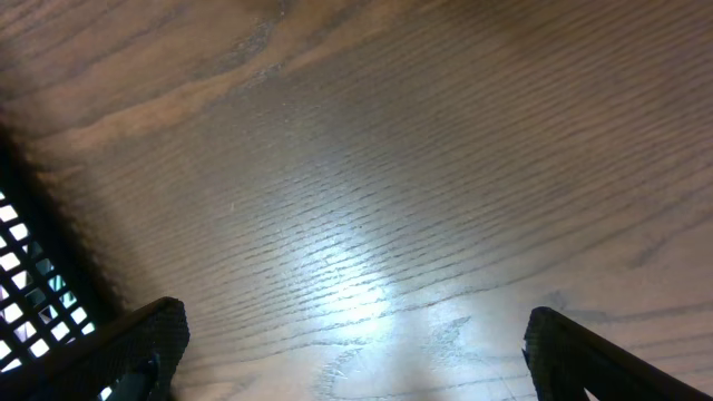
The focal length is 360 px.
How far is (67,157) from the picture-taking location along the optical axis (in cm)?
21.9

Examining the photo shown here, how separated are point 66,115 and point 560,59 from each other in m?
0.276

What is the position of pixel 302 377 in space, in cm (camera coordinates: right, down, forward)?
(-3.7, 12.9, 26.1)

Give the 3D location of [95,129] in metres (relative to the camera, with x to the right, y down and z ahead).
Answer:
(-0.153, -0.041, 0.212)

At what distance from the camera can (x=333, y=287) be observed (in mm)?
234

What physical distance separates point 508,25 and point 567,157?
0.077 meters

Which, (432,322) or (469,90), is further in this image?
(432,322)

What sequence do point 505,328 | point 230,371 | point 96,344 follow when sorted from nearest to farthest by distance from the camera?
point 96,344, point 505,328, point 230,371

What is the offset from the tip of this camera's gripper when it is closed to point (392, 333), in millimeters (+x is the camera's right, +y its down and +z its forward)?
(27, 56, 148)

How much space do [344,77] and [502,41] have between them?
8.2cm

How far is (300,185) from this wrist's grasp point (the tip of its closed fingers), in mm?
130

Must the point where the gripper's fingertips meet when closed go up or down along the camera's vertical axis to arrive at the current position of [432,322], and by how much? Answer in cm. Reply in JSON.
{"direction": "down", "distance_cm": 4.6}

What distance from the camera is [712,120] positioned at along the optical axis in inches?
7.28

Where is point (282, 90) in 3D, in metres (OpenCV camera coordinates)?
(-0.039, -0.059, 0.197)

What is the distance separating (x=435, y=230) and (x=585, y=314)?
11.3 centimetres

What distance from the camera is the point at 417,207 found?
212 mm

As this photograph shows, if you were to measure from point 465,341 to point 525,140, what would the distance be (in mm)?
136

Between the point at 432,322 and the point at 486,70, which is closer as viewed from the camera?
the point at 486,70

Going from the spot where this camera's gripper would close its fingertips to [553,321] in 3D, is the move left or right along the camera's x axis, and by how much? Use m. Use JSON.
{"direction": "right", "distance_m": 0.046}

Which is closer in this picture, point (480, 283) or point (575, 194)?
point (575, 194)

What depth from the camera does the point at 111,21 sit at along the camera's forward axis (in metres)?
0.192

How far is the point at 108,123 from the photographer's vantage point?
0.210 m

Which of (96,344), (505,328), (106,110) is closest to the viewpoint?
(96,344)

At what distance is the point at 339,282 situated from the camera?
0.233 metres

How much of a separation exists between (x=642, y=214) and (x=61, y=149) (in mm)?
344

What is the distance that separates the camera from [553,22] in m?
0.176

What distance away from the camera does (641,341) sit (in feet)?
0.754
